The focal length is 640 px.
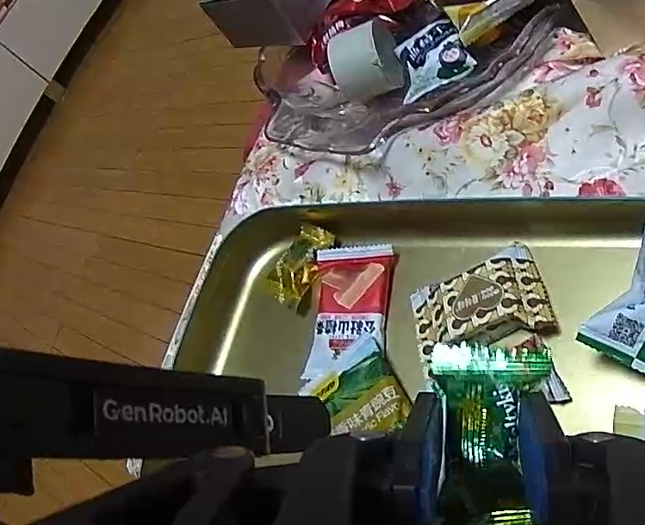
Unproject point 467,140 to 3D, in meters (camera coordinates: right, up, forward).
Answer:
(0.078, 0.068, 0.343)

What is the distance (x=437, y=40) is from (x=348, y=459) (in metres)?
0.334

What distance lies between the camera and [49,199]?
4.963 feet

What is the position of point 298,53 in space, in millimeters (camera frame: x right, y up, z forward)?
(-23, 161, 485)

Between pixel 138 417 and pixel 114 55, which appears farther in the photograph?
pixel 114 55

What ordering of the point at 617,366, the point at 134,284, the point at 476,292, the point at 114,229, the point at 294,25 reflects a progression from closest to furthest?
the point at 617,366
the point at 476,292
the point at 294,25
the point at 134,284
the point at 114,229

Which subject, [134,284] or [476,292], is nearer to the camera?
[476,292]

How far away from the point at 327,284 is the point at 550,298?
0.128m

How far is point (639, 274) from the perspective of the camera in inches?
9.87

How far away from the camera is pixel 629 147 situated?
301 mm

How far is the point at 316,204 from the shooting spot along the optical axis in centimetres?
37.8

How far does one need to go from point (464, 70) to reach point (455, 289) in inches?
5.51

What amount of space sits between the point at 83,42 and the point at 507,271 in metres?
1.849

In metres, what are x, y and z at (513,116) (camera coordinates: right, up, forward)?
(0.101, 0.079, 0.328)

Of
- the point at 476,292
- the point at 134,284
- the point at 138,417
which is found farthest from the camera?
the point at 134,284

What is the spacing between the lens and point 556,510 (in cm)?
8.7

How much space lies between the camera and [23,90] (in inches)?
65.98

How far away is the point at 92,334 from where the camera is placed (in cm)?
114.8

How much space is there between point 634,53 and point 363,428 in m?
0.238

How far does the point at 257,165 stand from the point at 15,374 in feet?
1.211

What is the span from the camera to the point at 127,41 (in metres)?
1.653

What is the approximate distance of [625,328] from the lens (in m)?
0.239

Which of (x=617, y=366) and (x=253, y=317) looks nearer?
(x=617, y=366)
